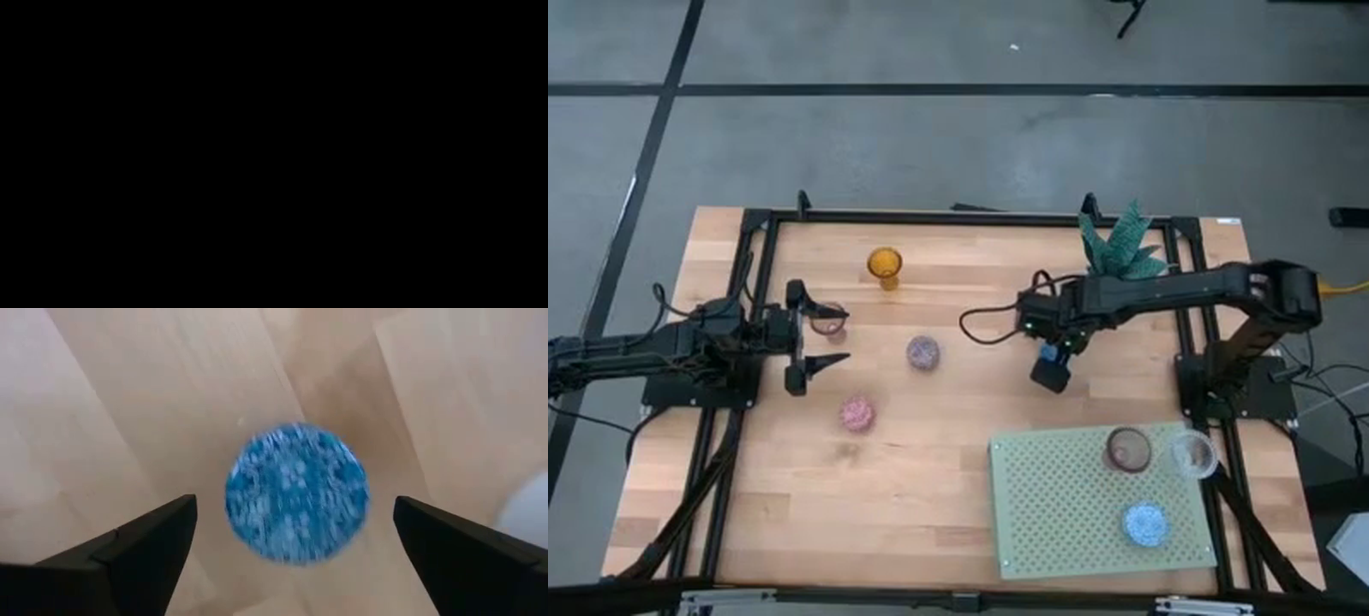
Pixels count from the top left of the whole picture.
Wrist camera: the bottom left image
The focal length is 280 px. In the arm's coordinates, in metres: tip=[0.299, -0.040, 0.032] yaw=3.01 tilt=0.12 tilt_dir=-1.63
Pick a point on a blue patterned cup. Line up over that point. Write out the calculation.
Blue patterned cup: pixel (297, 492)
Spot straight below the gripper: (298, 502)
Error right in the picture: about -0.001 m
Error up in the picture: about 0.004 m
Picture right, in the arm's axes = (cos(yaw), sin(yaw)) = (cos(3.01), sin(3.01)) = (-0.991, 0.131)
Picture up, in the arm's axes = (-sin(yaw), cos(yaw)) = (-0.131, -0.991)
Move = error right * picture right + error up * picture up = -0.001 * (-0.991, 0.131) + 0.004 * (-0.131, -0.991) = (0.000, -0.004) m
Target = tip + move = (0.299, -0.040) + (0.000, -0.004) = (0.299, -0.044) m
Length of the move = sqrt(0.000^2 + (-0.004)^2) = 0.004 m
Lined up to begin with (within 0.02 m)? 0.004 < 0.02, so yes
